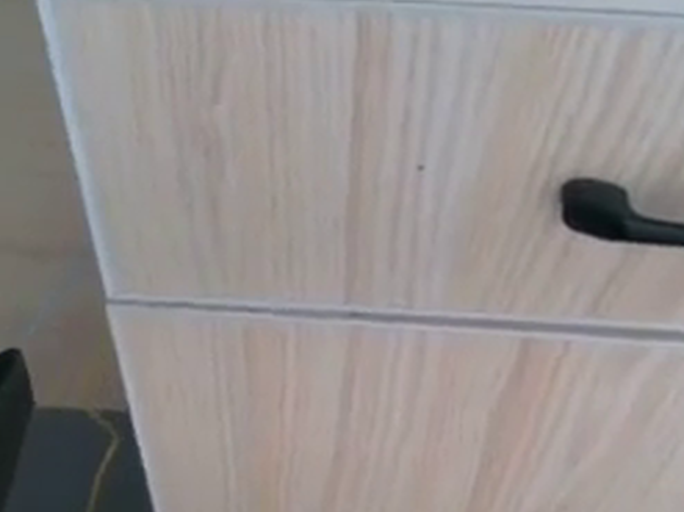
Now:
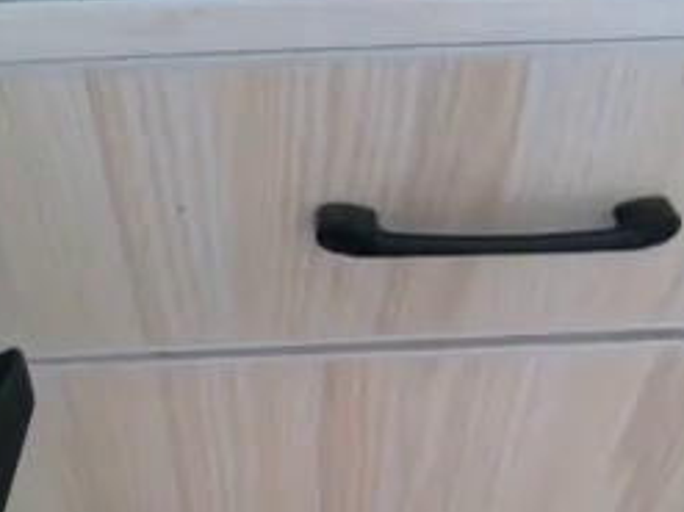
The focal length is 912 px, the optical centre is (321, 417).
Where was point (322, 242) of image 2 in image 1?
[565, 219]
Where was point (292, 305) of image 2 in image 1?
[504, 278]
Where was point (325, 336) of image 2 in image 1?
[528, 312]
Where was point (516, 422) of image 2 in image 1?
out of view
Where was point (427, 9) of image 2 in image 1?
out of view
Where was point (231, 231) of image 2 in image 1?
[466, 196]
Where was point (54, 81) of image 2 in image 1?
[331, 21]
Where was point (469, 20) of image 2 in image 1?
out of view
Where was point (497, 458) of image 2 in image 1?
[666, 451]
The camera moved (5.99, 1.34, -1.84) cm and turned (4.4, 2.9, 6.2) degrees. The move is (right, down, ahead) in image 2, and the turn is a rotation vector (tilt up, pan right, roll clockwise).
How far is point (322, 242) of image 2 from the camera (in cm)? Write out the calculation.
Same point in image 1: (565, 219)
Lens distortion: small
Without the rotation = (565, 219) rotated by (-4.4, -2.9, -6.2) degrees = (495, 271)
Parallax in x = 495 - 322 = 173 px
Pixels from centre = 495 - 321 = 174 px
Depth = (focal length * move right - pixels from centre * move ahead) / parallax = (912 * 5.99 - 174 * (-1.84)) / 173 = (5462.88 - (-320.16)) / 173 = 5783.04 / 173 = 33.4 cm
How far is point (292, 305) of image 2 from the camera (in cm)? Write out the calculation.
Same point in image 1: (504, 278)
Lens distortion: small
Without the rotation = (504, 278) rotated by (-4.4, -2.9, -6.2) degrees = (443, 334)
Parallax in x = 443 - 292 = 151 px
Pixels from centre = 443 - 321 = 122 px
Depth = (focal length * move right - pixels from centre * move ahead) / parallax = (912 * 5.99 - 122 * (-1.84)) / 151 = (5462.88 - (-224.48)) / 151 = 5687.36 / 151 = 37.7 cm
